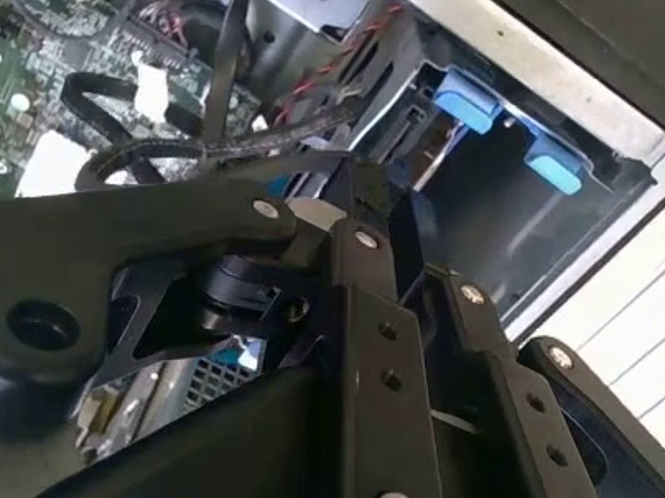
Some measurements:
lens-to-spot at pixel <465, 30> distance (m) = 0.147
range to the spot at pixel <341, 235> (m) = 0.118
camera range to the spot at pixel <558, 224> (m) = 0.204
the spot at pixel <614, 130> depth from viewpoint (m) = 0.158
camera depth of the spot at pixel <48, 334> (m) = 0.073
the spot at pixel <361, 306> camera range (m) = 0.095
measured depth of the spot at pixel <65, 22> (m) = 0.297
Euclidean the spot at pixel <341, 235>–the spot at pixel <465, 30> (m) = 0.063
